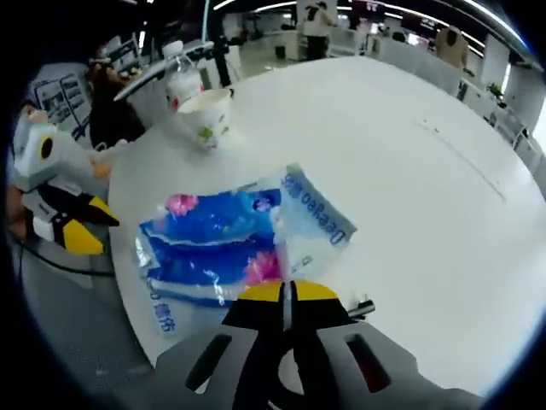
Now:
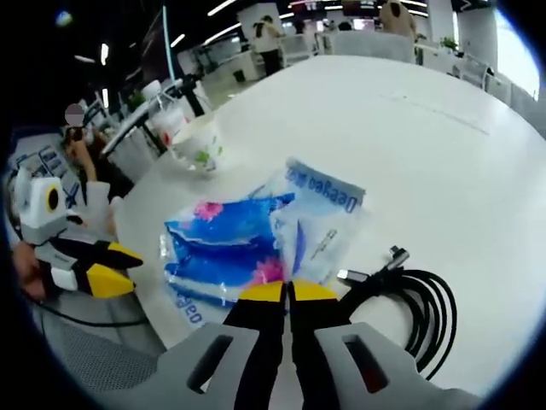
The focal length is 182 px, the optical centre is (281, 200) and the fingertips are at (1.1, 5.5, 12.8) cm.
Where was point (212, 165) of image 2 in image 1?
[214, 143]
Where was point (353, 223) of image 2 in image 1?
[334, 254]
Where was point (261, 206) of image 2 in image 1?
[245, 206]
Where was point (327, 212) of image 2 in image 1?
[311, 233]
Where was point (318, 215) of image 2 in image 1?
[301, 234]
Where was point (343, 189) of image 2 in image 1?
[334, 218]
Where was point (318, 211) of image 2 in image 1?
[303, 229]
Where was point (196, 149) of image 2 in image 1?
[199, 124]
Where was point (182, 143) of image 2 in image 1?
[188, 114]
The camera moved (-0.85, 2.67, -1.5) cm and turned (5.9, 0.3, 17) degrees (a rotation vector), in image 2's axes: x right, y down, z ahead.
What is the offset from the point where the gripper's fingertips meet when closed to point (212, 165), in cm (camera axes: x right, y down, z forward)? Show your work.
Same point in image 1: (214, 143)
Lens distortion: small
With the camera's turn undone = (214, 143) rotated by (-5.9, -0.3, -17) degrees = (204, 184)
Shift in y = 184 - 165 = 19 px
Pixels from centre = 184 - 200 = -16 px
Depth = (focal length * move down - pixels from centre * move ahead) / shift = (182 * 2.67 - (-16) * (-1.5)) / 19 = (485.94 - 24) / 19 = 461.94 / 19 = 24.3 cm
Right of the camera: about -9.8 cm
Down from the camera: about -5.0 cm
Offset = (right, down, depth) - fingertips = (-9.8, -5.0, 24.3) - (1.1, 5.5, 12.8) = (-10.9, -10.5, 11.5) cm
Between the fingers? no
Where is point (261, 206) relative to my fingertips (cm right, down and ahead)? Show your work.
Same point in image 1: (245, 206)
Lens distortion: small
With the camera's turn undone = (245, 206) rotated by (-5.9, -0.3, -17) degrees = (250, 235)
Shift in y = 235 - 206 = 29 px
Pixels from centre = 235 - 200 = 35 px
Depth = (focal length * move down - pixels from centre * move ahead) / shift = (182 * 2.67 - 35 * (-1.5)) / 29 = (485.94 - (-52.5)) / 29 = 538.44 / 29 = 18.6 cm
Right of the camera = (x - centre x) * depth / focal length = (261 - 281) * 18.6 / 182 = -2.0 cm
Down from the camera = (y - centre y) * depth / focal length = (206 - 200) * 18.6 / 182 = 0.6 cm
Offset = (right, down, depth) - fingertips = (-2.0, 0.6, 18.6) - (1.1, 5.5, 12.8) = (-3.1, -4.9, 5.8) cm
Between the fingers? no
